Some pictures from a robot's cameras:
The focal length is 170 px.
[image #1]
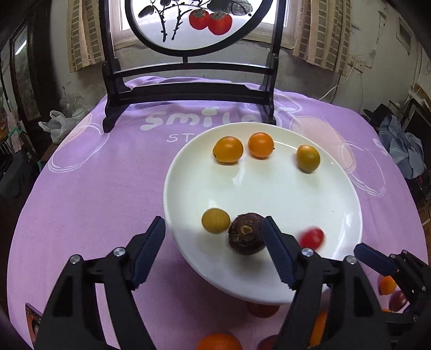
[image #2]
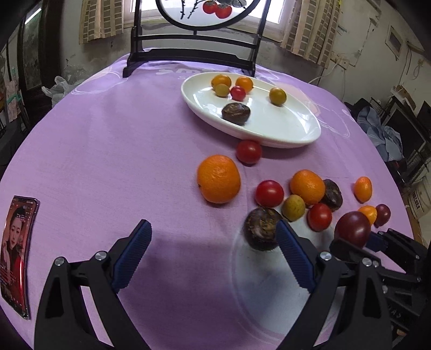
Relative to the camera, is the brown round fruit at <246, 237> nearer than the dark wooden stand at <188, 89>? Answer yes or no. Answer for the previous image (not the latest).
Yes
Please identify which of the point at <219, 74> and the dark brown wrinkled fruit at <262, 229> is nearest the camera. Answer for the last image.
The dark brown wrinkled fruit at <262, 229>
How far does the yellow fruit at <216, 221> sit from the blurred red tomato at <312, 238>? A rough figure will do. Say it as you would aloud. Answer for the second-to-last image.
One hundred eight millimetres
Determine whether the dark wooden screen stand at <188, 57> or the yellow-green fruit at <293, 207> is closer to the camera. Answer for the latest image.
The yellow-green fruit
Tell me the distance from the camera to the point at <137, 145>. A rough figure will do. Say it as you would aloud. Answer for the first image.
Two hundred fifty-five millimetres
